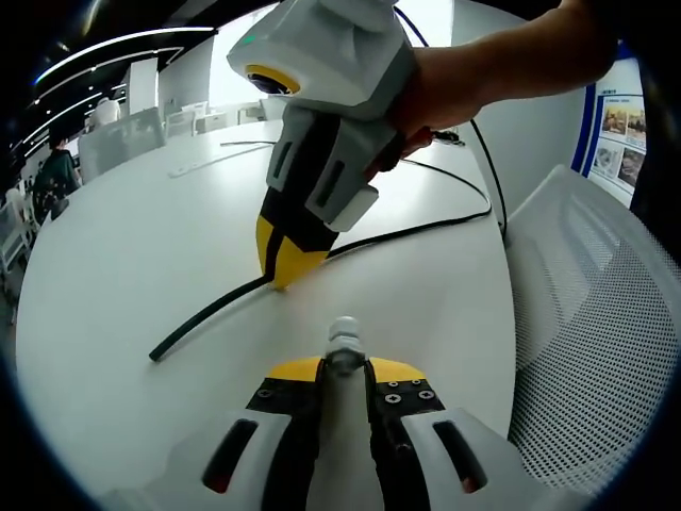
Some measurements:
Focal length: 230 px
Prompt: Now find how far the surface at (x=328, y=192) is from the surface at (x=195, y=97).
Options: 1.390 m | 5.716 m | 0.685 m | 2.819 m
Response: 5.716 m

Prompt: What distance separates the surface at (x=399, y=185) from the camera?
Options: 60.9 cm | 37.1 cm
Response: 37.1 cm

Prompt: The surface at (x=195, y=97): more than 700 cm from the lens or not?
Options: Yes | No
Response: No

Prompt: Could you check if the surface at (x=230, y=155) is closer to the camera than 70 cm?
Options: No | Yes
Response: Yes

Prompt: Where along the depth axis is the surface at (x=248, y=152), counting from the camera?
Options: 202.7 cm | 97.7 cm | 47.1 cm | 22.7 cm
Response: 47.1 cm

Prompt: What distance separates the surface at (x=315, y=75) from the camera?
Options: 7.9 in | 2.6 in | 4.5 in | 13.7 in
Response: 2.6 in

